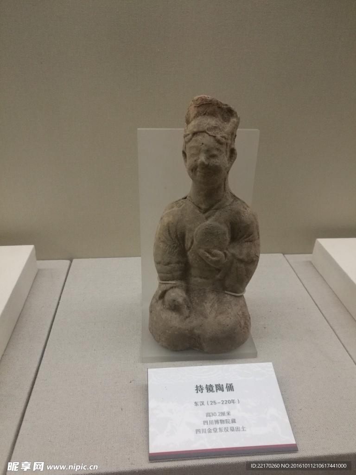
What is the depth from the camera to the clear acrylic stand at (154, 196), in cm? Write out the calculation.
Opposite edges: (180, 128), (180, 361)
True size across the line of sight ≈ 29.2 cm
Size in the image = 361 − 128 = 233 px
Focal length ≈ 370 px
Depth = focal length × true size ÷ size in the image = 370 × 29.2 ÷ 233 = 46.4 cm
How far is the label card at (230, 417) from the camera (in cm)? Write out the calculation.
Opposite edges: (148, 416), (285, 408)
True size across the line of sight ≈ 15.1 cm
Size in the image = √((285 − 148)² + (416 − 408)²) = 137 px
Depth = focal length × true size ÷ size in the image = 370 × 15.1 ÷ 137 = 40.8 cm
